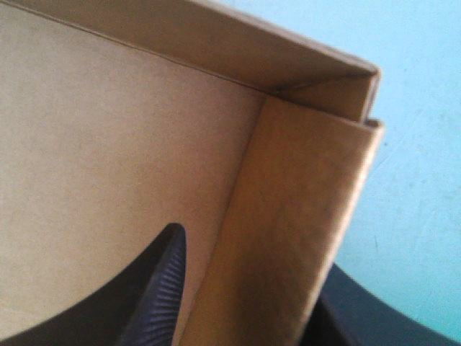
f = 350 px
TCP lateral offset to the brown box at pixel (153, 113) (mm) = left by 39
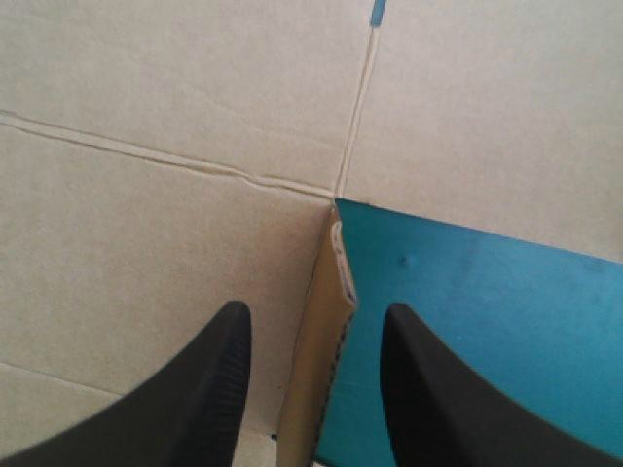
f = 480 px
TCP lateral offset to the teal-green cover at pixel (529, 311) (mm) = right by 78
